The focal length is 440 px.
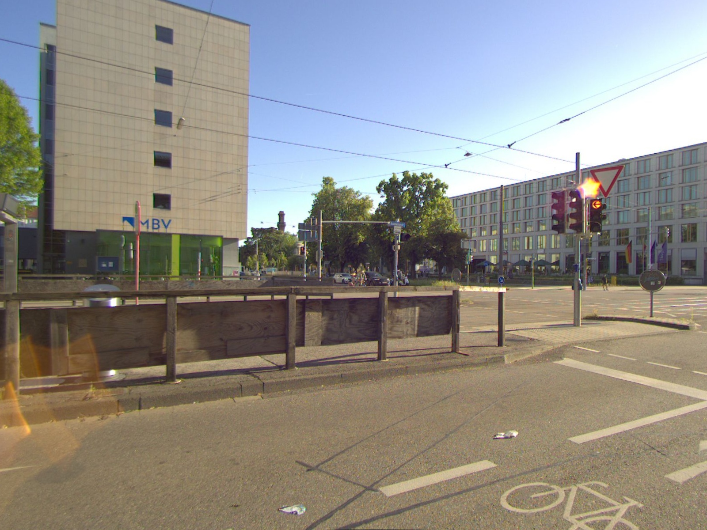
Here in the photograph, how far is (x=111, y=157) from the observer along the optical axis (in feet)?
116

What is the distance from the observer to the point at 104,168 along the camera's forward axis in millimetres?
35006

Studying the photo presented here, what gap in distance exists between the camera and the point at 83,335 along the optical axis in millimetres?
4843

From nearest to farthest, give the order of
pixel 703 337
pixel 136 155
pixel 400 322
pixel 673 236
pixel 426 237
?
pixel 400 322 < pixel 703 337 < pixel 136 155 < pixel 426 237 < pixel 673 236

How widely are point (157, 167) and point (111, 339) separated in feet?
116

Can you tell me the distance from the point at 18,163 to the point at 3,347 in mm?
30170

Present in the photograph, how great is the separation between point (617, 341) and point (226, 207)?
116 ft

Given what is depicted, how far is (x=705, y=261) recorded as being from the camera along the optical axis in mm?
68942

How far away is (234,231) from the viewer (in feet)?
129

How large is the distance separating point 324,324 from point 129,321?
2.37 meters

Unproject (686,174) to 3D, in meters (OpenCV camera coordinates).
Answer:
(57.56, -15.06, 71.85)

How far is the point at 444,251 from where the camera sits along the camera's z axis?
196 ft

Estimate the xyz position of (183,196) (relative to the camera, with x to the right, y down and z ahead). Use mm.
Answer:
(-14196, -5540, 37563)

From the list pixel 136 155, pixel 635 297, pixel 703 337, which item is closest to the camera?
pixel 703 337

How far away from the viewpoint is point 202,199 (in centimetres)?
3823

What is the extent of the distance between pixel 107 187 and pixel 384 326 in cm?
3523

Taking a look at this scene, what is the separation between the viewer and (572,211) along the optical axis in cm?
1095

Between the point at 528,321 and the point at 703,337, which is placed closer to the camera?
the point at 703,337

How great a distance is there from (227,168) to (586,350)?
3634 cm

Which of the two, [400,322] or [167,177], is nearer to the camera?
[400,322]

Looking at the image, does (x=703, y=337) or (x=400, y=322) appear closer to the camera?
(x=400, y=322)

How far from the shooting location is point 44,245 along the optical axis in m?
44.9

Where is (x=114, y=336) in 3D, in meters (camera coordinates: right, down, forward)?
(-2.62, 0.76, 4.95)
